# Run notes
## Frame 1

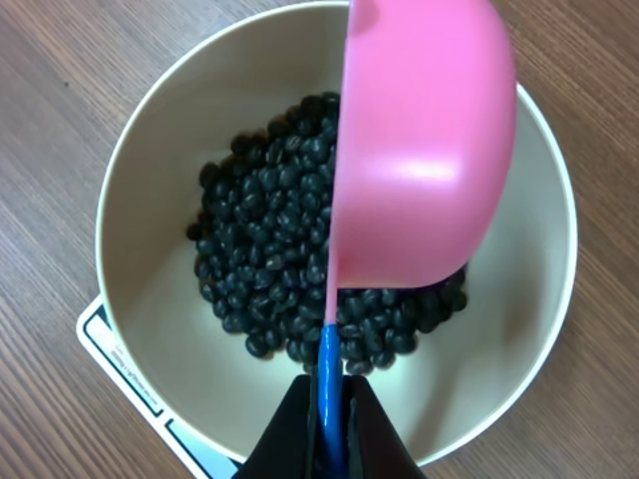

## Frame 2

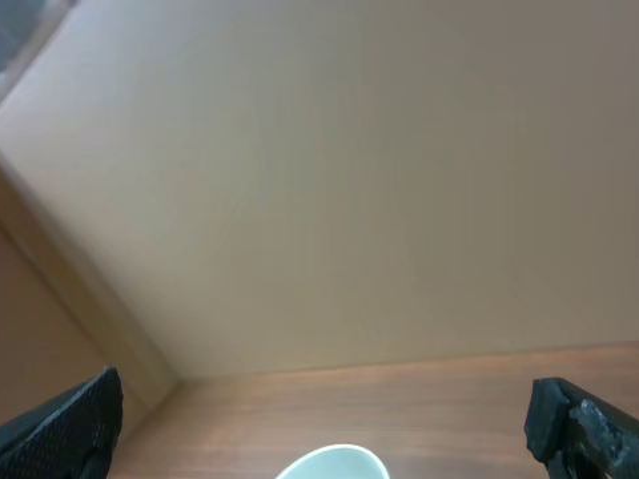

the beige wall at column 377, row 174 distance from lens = 22.6 inches
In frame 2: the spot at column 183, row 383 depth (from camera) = 45.0 inches
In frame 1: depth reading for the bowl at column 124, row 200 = 6.5 inches
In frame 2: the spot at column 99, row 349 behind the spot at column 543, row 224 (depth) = 21.3 inches
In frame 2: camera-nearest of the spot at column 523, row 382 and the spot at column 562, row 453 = the spot at column 562, row 453
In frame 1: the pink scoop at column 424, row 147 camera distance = 3.4 inches
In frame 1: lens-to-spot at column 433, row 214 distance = 3.6 inches
